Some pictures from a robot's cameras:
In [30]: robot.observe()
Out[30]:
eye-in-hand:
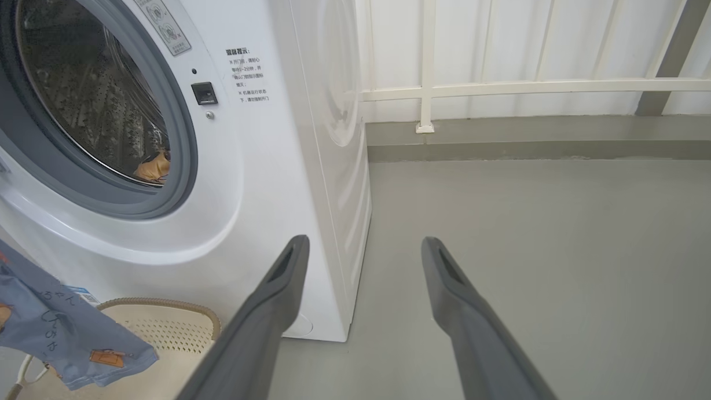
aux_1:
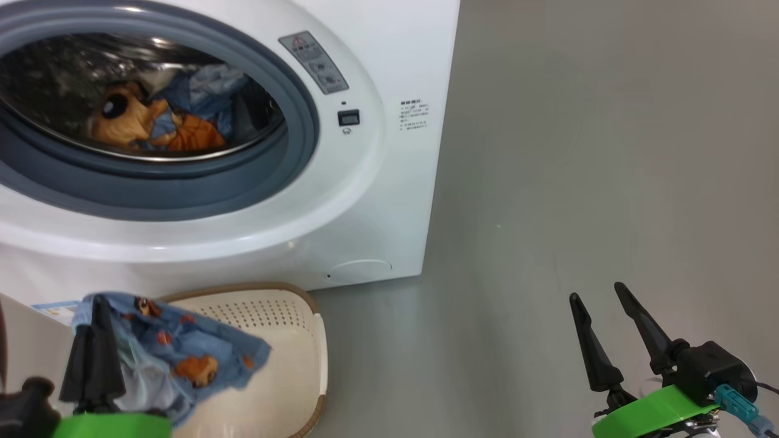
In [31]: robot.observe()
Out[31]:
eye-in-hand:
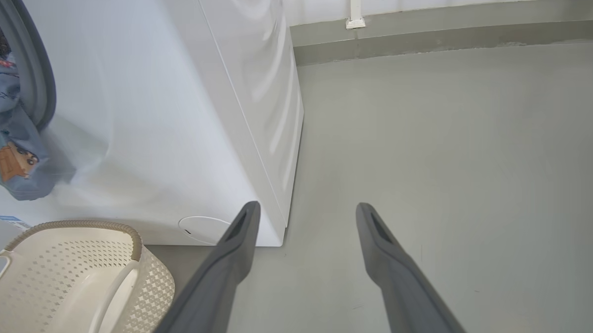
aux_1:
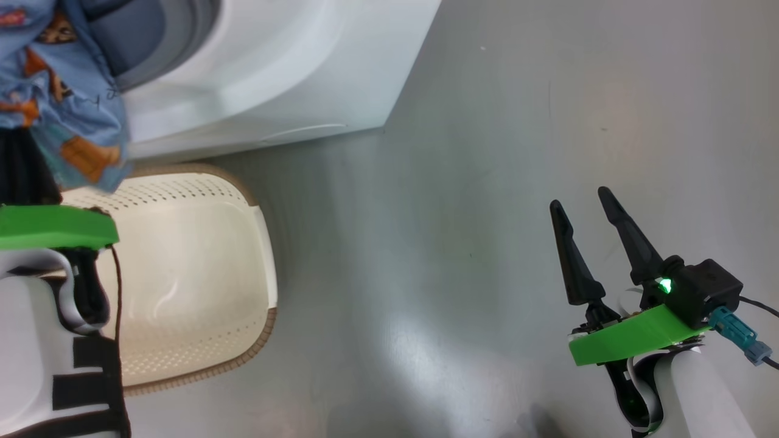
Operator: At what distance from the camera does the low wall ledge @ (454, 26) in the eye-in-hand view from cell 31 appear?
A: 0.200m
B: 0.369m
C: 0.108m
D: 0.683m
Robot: D
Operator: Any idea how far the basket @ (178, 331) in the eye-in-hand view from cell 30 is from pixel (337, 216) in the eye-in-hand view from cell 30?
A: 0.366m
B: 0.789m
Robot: A
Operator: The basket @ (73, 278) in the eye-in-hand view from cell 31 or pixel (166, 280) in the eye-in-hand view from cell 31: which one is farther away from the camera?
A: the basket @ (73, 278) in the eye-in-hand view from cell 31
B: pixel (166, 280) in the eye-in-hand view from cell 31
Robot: A
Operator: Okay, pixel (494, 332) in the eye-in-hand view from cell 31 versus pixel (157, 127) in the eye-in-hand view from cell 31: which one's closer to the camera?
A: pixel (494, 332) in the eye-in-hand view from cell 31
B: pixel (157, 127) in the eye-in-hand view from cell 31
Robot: B
